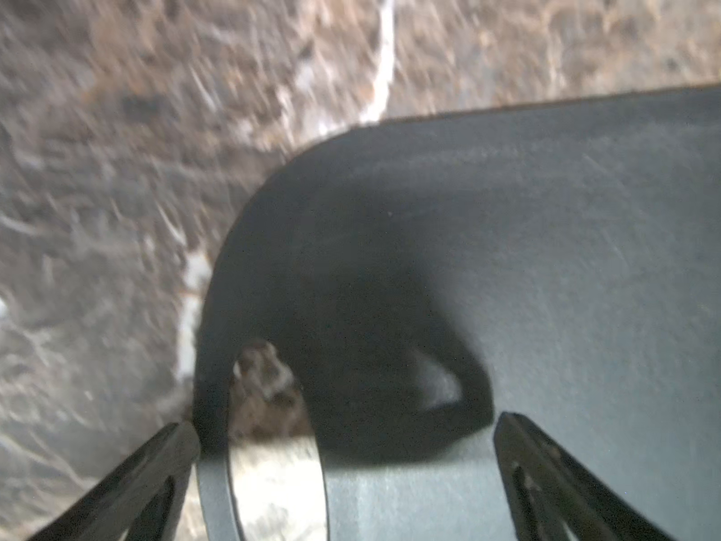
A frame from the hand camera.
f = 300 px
Operator: distance from the spot at <53, 268> to the spot at <649, 506> in metres? Leave out the unit.
Robot: 0.212
Operator: How far off is the spot at <95, 358> from the spot at <74, 198> in metres? Leave out the unit.
Robot: 0.044
Operator: What distance separates the spot at <74, 198> from the camera in metres? Leave out the unit.
Robot: 0.079
Operator: If I'm looking through this camera, how far away is the spot at <95, 358> in metres? Leave out the unit.
Robot: 0.086
Operator: Which one is more distant from the lens: the spot at <468, 141> or the spot at <649, 506>?
Robot: spot at <649, 506>
Operator: Depth reading at the spot at <451, 284> in metres? Leave out the unit.
Robot: 0.101
Operator: How far off is the spot at <622, 243> from whoever took this picture in metres? Leave out the unit.
Robot: 0.106
